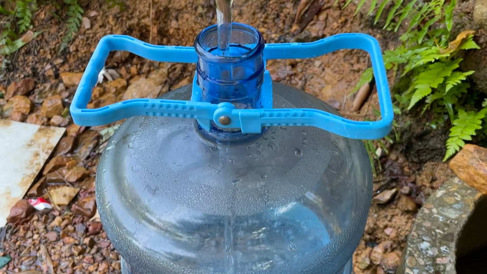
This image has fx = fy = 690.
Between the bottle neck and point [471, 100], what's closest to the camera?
the bottle neck
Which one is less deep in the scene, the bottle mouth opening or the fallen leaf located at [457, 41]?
the bottle mouth opening
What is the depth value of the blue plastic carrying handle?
19.1 in
